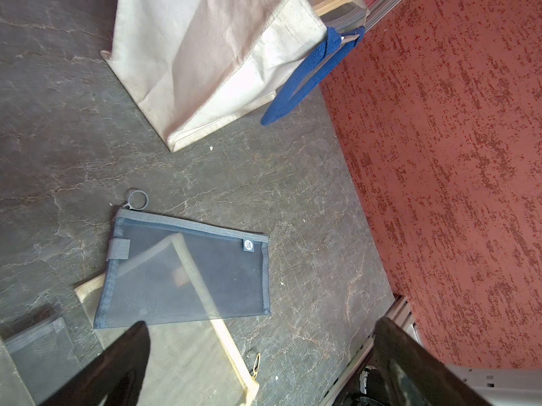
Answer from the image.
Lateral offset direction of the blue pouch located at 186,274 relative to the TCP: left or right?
left
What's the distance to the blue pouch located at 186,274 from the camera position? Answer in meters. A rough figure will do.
0.30
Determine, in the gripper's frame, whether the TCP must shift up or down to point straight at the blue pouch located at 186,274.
down
